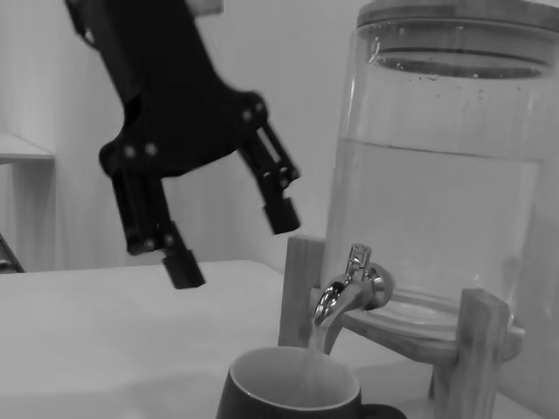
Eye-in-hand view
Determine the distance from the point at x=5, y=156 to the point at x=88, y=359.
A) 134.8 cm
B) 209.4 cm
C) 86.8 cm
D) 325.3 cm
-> A
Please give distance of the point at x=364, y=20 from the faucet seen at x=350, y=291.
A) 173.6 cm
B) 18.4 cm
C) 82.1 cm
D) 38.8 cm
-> B
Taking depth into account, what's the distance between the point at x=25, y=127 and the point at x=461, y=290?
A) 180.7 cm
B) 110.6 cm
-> A
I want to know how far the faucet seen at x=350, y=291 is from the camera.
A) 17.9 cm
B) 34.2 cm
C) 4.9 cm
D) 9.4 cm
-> B
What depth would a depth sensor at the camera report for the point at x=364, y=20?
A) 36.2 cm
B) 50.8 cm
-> A
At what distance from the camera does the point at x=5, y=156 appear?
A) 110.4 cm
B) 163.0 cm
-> B
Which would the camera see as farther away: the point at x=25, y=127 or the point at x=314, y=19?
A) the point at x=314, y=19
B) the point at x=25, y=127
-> B
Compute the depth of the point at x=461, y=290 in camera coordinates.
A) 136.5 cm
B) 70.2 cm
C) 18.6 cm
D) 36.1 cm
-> D
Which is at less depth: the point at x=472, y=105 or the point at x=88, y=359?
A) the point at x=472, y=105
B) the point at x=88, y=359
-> A
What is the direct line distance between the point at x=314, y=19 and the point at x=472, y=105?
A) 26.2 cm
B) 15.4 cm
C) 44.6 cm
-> C
